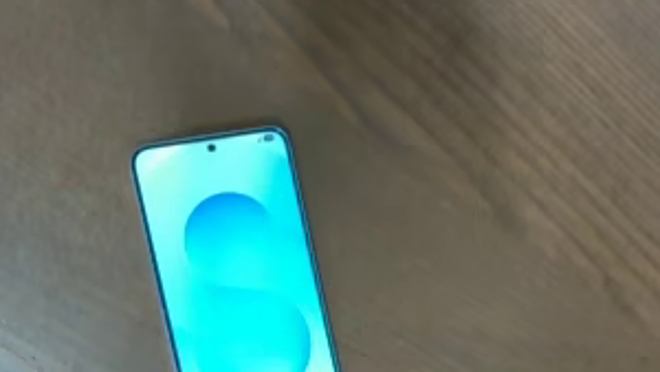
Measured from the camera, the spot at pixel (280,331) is 31.8 centimetres away.
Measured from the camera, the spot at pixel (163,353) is 31.2 centimetres away.
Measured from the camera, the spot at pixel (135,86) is 32.5 centimetres away.
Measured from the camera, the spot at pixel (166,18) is 33.4 centimetres away.
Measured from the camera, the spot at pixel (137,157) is 31.5 centimetres away.
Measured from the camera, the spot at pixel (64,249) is 30.6 centimetres away.
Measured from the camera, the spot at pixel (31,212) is 30.5 centimetres away.
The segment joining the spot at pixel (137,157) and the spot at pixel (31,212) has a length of 4.7 centimetres.
